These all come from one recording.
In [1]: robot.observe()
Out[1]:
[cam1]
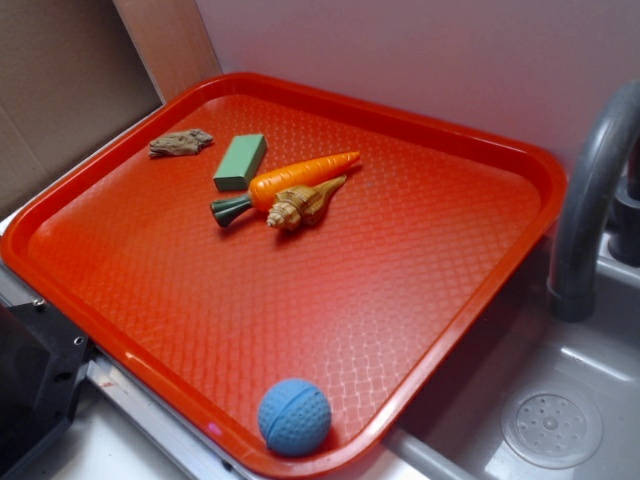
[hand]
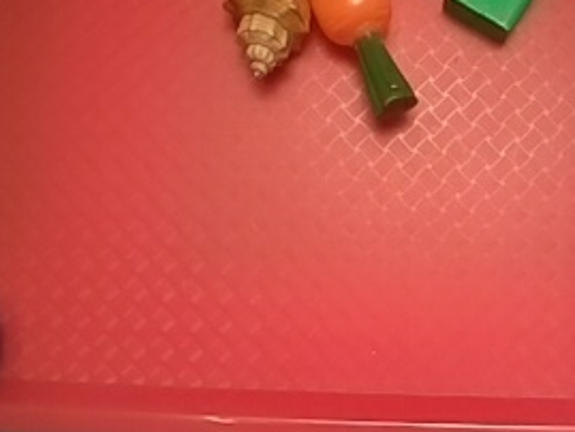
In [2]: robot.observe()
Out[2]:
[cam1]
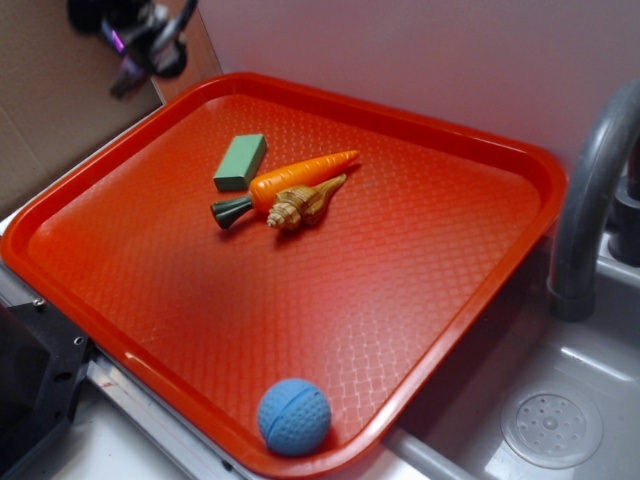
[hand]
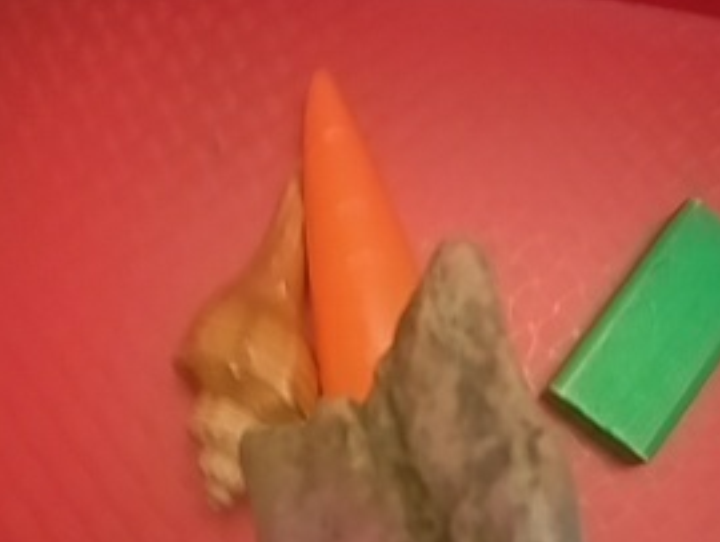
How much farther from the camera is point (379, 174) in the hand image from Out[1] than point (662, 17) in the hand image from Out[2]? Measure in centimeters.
3.9 centimeters

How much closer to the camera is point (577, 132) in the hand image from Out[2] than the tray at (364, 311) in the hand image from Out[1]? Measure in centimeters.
4.1 centimeters

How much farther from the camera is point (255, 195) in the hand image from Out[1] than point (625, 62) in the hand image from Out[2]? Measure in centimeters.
4.7 centimeters

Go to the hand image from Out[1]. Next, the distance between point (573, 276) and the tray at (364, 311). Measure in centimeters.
8.6 centimeters

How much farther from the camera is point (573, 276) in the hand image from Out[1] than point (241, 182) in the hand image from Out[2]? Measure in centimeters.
3.8 centimeters

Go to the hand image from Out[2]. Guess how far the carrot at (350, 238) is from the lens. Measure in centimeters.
21.4 centimeters

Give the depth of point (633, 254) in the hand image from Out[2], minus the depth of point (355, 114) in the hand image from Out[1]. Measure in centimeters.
-6.1 centimeters

